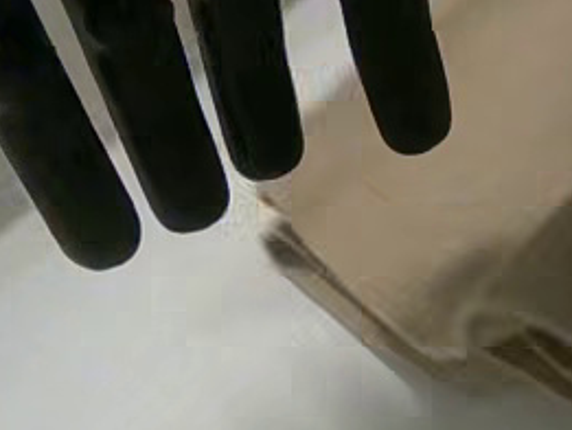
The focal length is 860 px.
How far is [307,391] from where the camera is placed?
38.8cm

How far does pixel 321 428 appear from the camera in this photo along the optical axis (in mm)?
367

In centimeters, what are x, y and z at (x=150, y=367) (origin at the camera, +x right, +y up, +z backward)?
(-7.1, -8.1, -45.8)

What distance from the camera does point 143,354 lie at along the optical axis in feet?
1.537

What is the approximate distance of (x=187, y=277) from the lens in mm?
509

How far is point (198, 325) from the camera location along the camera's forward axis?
46.7 centimetres

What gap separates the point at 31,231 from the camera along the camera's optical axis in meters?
0.662

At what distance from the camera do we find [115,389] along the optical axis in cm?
45.8

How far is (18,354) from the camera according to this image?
52.7 centimetres

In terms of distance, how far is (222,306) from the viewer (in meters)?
0.470
